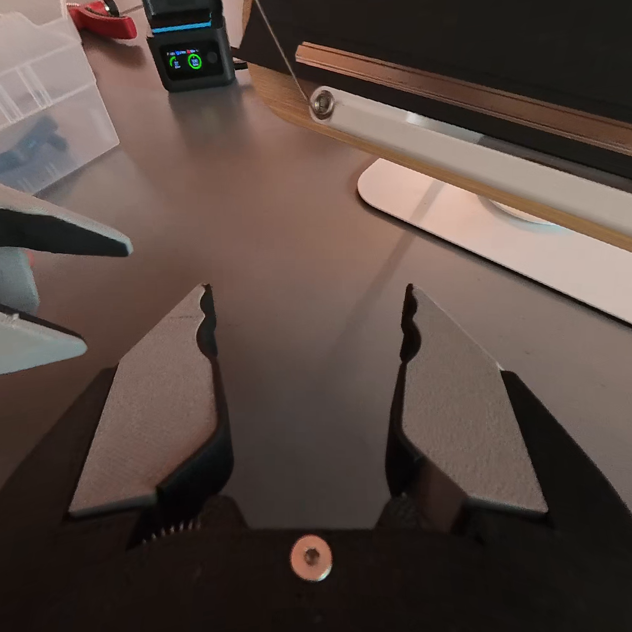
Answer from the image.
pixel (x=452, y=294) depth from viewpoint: 21.3 centimeters
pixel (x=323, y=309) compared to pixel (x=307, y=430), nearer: Pixel (x=307, y=430)
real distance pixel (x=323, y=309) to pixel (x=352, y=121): 10.0 centimeters
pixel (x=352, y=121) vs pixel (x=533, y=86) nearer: Pixel (x=533, y=86)
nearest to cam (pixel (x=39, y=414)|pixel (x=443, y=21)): Pixel (x=443, y=21)
